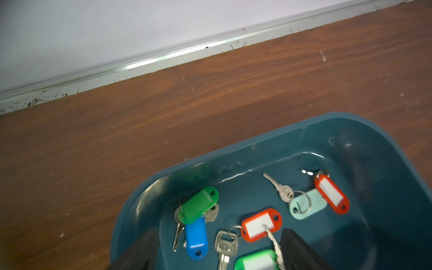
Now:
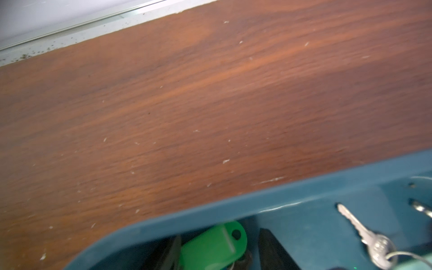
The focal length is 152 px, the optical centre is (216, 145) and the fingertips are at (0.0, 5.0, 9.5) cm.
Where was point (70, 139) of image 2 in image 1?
[80, 154]
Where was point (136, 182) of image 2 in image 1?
[128, 177]
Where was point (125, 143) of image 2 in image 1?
[120, 154]
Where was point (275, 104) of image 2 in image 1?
[213, 124]
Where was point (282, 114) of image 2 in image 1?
[217, 130]
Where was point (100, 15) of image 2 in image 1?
[97, 70]
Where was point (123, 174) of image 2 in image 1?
[120, 173]
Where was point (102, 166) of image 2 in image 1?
[104, 170]
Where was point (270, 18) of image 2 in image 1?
[209, 76]
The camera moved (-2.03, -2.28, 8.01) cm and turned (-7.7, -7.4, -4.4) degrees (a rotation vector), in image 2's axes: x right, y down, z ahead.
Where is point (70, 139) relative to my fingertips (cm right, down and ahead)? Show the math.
Same point in image 1: (80, 154)
Lens distortion: small
Corrected for the turn = (80, 154) rotated by (7.7, 7.4, 4.4) degrees = (112, 125)
Disparity in x = 112 − 70 = 42 px
Pixels from centre = 112 − 216 = -104 px
Depth = (focal length × move right − pixels from centre × move ahead) / disparity = (152 × (-2.03) − (-104) × 8.01) / 42 = (-308.56 − (-833.04)) / 42 = 524.48 / 42 = 12.5 cm
Right of the camera = (x − centre x) × depth / focal length = (70 − 216) × 12.5 / 152 = -12.0 cm
Down from the camera = (y − centre y) × depth / focal length = (139 − 145) × 12.5 / 152 = -0.5 cm
From the fingertips = (right, down, depth) − fingertips = (-12.0, -0.5, 12.5) − (0.0, 5.0, 9.5) = (-12.0, -5.5, 3.0) cm
Would the fingertips close on that exact spot? no
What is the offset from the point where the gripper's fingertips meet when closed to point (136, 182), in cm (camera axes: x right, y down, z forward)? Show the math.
Same point in image 1: (128, 177)
Lens distortion: small
Corrected for the turn = (128, 177) rotated by (7.7, 7.4, 4.4) degrees = (152, 149)
Disparity in y = 149 − 182 = -33 px
Pixels from centre = 149 − 145 = 4 px
Depth = (focal length × move down − pixels from centre × move ahead) / disparity = (152 × (-2.28) − 4 × 8.01) / (-33) = (-346.56 − 32.04) / (-33) = -378.6 / (-33) = 11.5 cm
Right of the camera ≈ -6.1 cm
Down from the camera ≈ 2.6 cm
From the fingertips = (right, down, depth) − fingertips = (-6.1, 2.6, 11.5) − (0.0, 5.0, 9.5) = (-6.1, -2.4, 2.0) cm
Would the fingertips close on that exact spot? no
